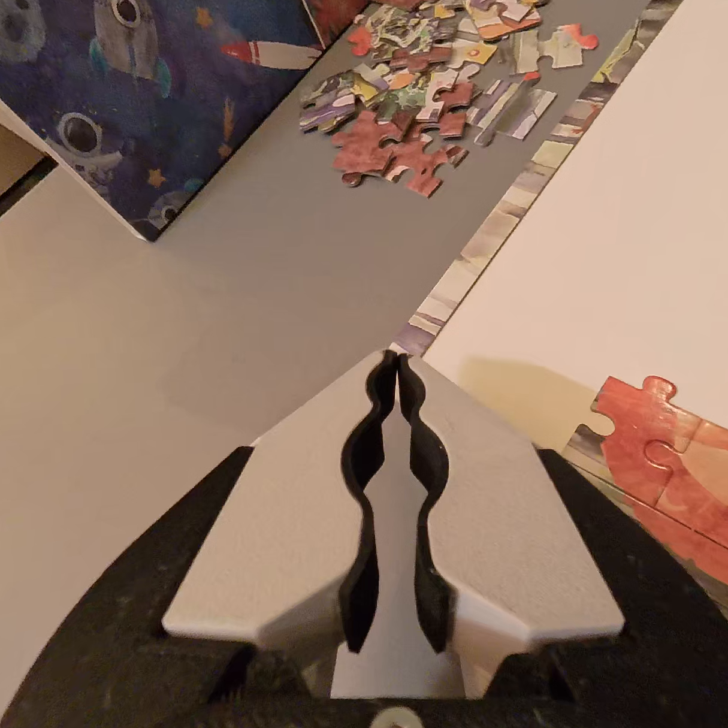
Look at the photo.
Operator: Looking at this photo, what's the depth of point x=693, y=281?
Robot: about 6.6 inches
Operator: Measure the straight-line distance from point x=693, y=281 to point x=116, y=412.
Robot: about 9.3 inches
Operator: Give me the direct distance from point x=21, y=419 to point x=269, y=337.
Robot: about 4.7 inches
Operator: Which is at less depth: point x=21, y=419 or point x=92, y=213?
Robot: point x=21, y=419
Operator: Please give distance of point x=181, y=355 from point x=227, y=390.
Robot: about 1.3 inches
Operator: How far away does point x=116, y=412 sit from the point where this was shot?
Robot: about 8.5 inches
